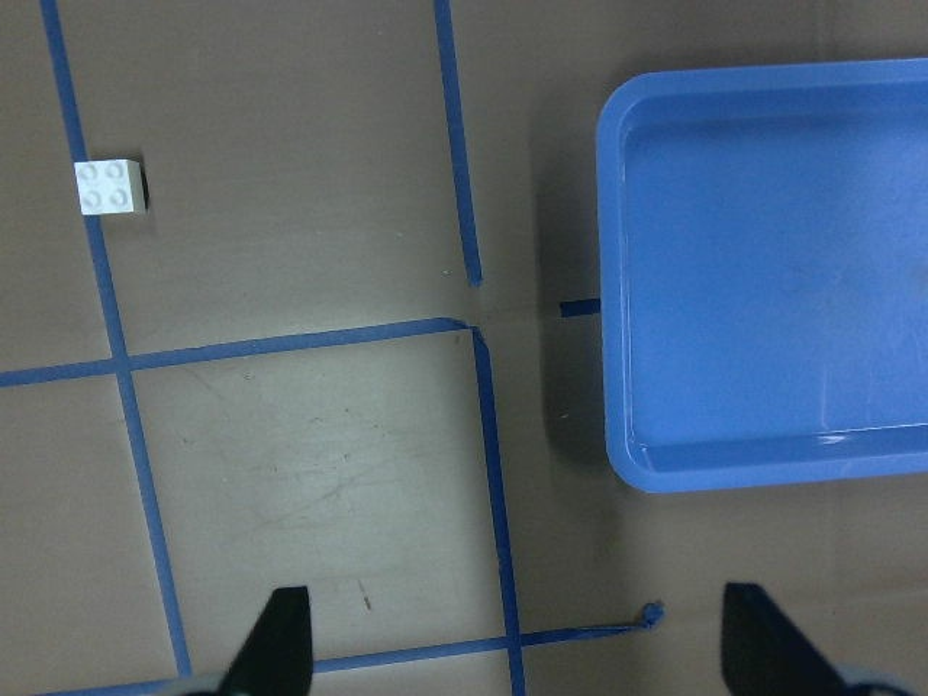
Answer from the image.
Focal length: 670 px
Along the tool axis, the block sits beyond the tool tip by 26.8 centimetres.
The Euclidean distance from the gripper fingertips to the tray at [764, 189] is 37.8 centimetres.
Measured left/right from the fingertips, the block sits 23.4 centimetres left.
